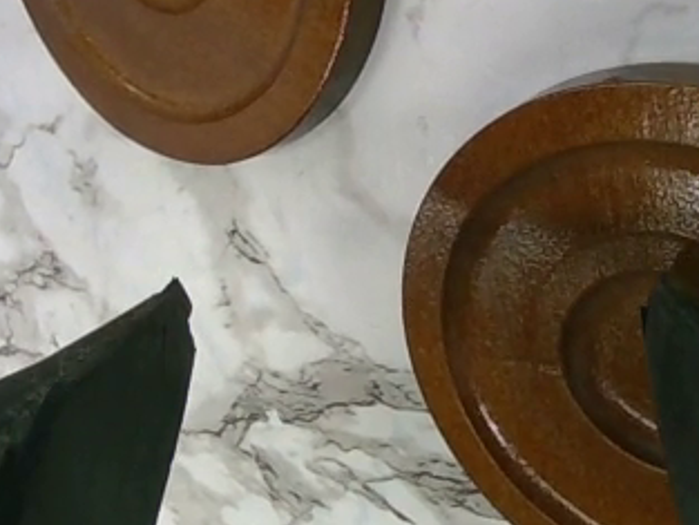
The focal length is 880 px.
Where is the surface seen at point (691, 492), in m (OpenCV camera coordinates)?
(0.048, 0.033, 0.121)

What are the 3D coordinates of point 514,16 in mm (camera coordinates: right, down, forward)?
(30, -45, 155)

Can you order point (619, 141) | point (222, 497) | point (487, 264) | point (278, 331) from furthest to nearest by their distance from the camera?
1. point (222, 497)
2. point (278, 331)
3. point (487, 264)
4. point (619, 141)

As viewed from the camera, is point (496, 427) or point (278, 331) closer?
point (496, 427)

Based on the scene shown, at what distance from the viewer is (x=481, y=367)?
180 mm

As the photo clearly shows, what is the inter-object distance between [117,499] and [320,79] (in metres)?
0.089

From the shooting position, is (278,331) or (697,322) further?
(278,331)

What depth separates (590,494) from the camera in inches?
6.95

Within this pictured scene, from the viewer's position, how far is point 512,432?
0.183 meters

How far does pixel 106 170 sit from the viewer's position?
0.250 m

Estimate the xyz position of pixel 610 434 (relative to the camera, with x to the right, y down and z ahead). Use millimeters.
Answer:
(51, 33, 169)

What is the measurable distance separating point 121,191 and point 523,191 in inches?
5.23

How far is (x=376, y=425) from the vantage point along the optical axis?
222 millimetres

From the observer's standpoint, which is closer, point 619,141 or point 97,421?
point 97,421

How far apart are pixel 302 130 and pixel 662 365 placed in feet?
0.301

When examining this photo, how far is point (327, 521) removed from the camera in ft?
0.824

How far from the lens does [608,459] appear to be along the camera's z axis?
0.559 ft

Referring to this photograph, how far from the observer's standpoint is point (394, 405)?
0.215 metres

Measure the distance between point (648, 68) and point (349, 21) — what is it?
0.058 meters

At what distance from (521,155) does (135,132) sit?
106mm

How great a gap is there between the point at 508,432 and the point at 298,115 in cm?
7.9

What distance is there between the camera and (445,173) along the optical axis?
0.163 m

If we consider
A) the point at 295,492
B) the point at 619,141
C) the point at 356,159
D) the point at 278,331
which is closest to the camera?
the point at 619,141
